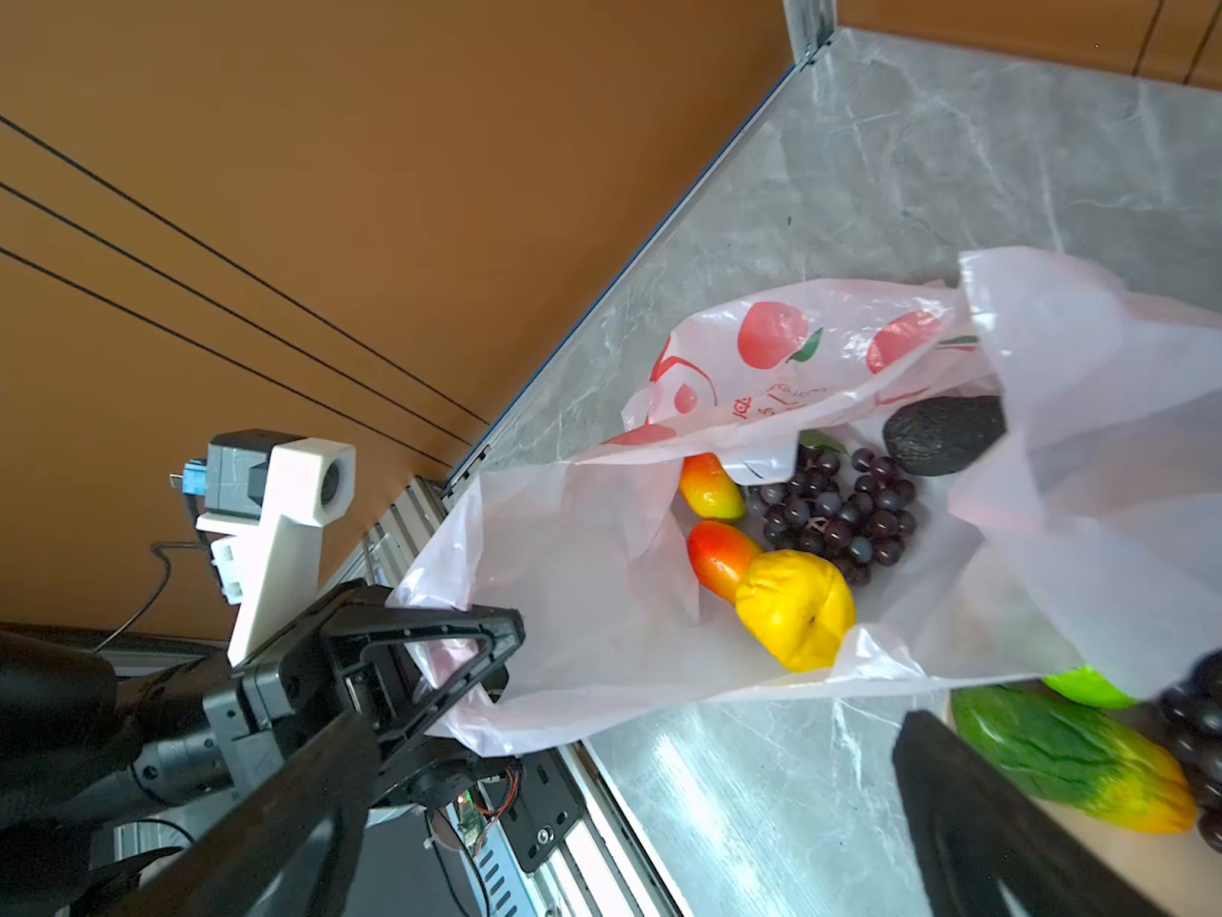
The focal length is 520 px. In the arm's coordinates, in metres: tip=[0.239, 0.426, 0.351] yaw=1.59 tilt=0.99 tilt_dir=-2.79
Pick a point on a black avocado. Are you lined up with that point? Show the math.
Black avocado: at (942, 432)
Where the gripper would land if lowered straight down: (841, 713)
Offset right in the image ≈ 0.099 m
Offset up in the image ≈ 0.165 m
Image right, in the arm's axes = (cos(yaw), sin(yaw)) = (cos(1.59), sin(1.59)) = (-0.019, 1.000)
Image up, in the arm's axes = (-sin(yaw), cos(yaw)) = (-1.000, -0.019)
Move = offset right · image right + offset up · image up = 0.099 · (-0.019, 1.000) + 0.165 · (-1.000, -0.019) = (-0.167, 0.096) m
Goal = tip + move = (0.239, 0.426) + (-0.167, 0.096) = (0.072, 0.522) m
Length of the move = √((-0.167)² + 0.096²) = 0.193 m
Lined up (within 0.02 m)? 0.193 ≥ 0.02, so no
